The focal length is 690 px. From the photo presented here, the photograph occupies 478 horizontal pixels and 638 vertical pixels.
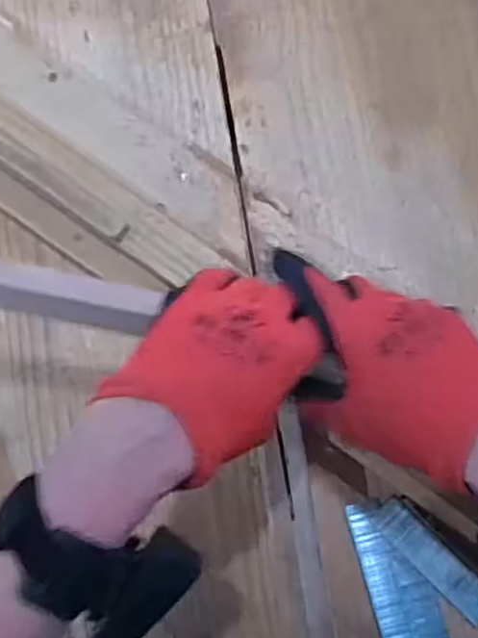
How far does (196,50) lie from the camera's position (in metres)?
0.641

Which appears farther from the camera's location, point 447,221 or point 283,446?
point 447,221

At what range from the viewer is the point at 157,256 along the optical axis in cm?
56.4

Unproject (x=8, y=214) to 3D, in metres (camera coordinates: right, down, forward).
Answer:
(-0.201, -0.090, 0.619)

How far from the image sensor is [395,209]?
1.935ft

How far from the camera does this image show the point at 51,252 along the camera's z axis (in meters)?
0.610

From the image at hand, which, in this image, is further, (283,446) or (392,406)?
(283,446)

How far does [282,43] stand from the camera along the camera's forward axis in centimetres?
62.8

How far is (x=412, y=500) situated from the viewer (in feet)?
1.758

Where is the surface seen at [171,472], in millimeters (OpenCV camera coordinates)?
(-32, 73, 323)

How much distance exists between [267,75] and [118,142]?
144mm

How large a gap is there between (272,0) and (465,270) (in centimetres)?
29.6

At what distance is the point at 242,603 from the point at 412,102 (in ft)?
1.459

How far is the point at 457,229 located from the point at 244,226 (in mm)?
178

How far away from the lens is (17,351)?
607 millimetres

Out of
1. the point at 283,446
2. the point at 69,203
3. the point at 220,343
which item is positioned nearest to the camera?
the point at 220,343

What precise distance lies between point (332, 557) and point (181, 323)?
11.09 inches

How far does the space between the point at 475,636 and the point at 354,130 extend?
427 millimetres

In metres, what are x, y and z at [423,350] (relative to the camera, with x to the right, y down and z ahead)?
(0.094, 0.016, 0.350)

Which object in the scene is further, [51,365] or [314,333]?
[51,365]

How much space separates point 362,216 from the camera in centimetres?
59.1

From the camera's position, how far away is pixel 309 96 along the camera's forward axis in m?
0.615

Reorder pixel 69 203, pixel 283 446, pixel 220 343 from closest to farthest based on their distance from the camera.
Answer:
pixel 220 343 < pixel 283 446 < pixel 69 203
